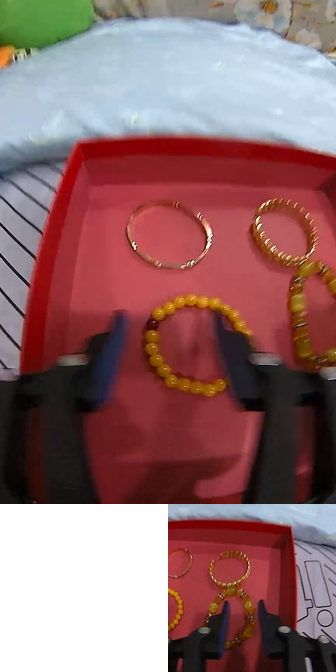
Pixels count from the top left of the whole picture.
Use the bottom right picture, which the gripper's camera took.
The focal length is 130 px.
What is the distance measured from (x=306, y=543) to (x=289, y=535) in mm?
67

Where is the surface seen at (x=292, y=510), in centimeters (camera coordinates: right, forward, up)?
(7.7, 20.6, 14.0)

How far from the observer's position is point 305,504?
0.22 metres

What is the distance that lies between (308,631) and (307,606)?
3.4cm

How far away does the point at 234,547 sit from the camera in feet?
0.67

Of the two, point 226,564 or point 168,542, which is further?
point 168,542

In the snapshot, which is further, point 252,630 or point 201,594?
point 201,594

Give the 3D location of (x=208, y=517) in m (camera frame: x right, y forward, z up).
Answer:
(-0.075, 0.198, 0.121)

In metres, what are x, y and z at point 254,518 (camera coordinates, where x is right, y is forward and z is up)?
(0.005, 0.193, 0.112)

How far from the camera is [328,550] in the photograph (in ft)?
0.68

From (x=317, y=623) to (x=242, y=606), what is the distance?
0.325ft

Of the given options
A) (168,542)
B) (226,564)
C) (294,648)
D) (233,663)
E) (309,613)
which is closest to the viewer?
(294,648)

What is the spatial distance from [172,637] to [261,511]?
0.775 ft

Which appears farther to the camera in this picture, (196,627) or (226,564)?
(226,564)

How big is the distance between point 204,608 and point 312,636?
139 mm

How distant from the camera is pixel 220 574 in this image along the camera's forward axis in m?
0.18

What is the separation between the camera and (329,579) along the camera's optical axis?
0.18 m

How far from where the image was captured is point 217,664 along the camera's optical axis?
128mm

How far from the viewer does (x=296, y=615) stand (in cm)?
10.7

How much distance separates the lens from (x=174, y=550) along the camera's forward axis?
0.660 ft

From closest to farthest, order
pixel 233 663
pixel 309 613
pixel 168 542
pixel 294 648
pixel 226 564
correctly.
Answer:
pixel 294 648
pixel 233 663
pixel 309 613
pixel 226 564
pixel 168 542

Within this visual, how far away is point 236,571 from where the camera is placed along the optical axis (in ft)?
0.60

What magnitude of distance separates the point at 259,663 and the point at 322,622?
0.304 feet
